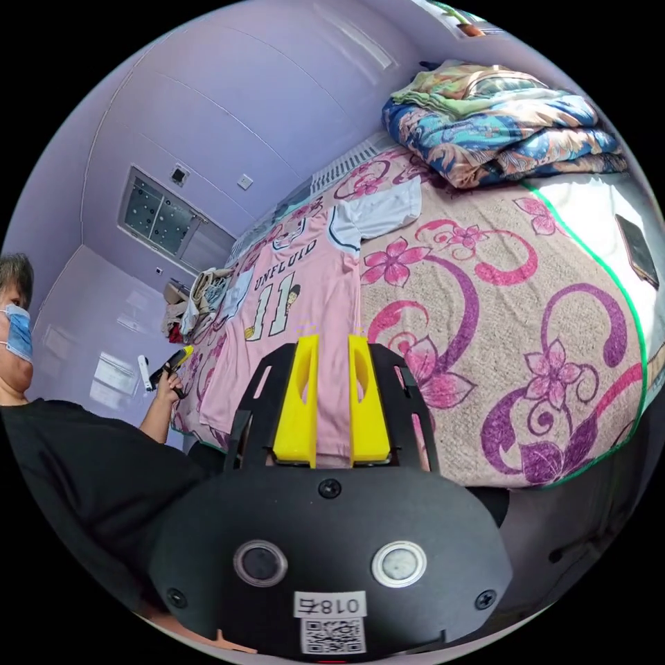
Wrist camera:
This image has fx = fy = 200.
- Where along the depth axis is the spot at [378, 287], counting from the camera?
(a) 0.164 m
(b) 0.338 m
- b
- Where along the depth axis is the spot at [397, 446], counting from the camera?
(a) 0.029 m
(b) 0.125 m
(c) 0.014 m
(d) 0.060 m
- d
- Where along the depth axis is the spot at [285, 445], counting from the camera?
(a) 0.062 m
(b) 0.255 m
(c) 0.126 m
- a
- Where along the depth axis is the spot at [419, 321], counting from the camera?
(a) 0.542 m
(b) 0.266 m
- b
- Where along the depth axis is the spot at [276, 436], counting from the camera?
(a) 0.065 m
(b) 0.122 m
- a
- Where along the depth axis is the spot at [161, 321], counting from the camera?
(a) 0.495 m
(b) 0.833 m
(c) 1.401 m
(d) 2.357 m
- d
